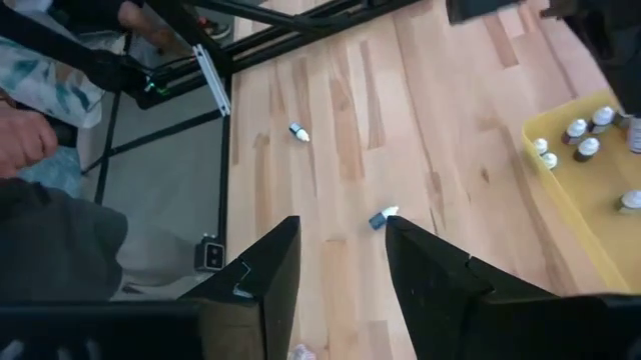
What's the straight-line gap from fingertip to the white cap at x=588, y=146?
Close to 427 millimetres.
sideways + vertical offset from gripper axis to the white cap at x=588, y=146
Move 316 millimetres right and 46 millimetres down.
